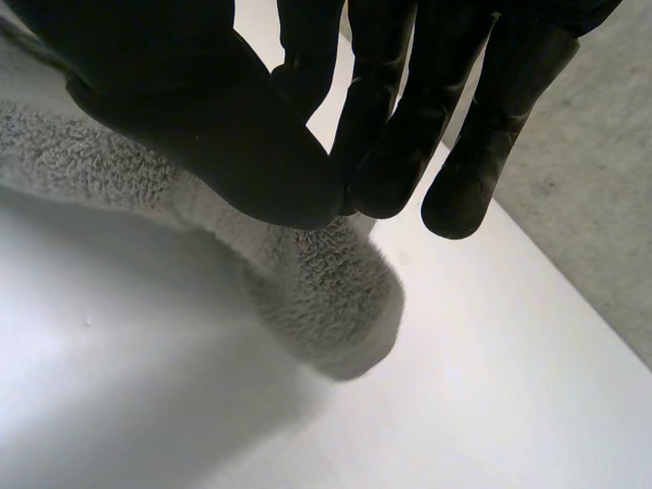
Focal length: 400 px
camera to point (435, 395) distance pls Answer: Roughly 29.6 cm
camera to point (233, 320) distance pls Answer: Roughly 23.8 cm
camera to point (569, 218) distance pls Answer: Roughly 59.9 cm
